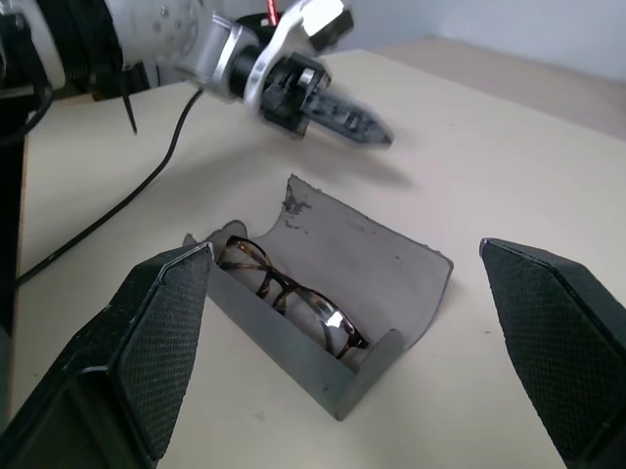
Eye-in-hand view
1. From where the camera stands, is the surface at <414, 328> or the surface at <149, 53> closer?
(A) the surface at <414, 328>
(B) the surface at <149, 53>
(A) the surface at <414, 328>
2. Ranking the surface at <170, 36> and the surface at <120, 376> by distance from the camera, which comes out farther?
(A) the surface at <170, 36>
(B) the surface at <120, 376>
(A) the surface at <170, 36>
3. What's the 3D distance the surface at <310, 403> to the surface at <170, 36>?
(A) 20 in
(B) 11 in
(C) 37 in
(B) 11 in
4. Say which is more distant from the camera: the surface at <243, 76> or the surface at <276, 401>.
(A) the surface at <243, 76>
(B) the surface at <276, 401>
(A) the surface at <243, 76>
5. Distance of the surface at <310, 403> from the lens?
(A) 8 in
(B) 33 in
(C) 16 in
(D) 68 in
(A) 8 in
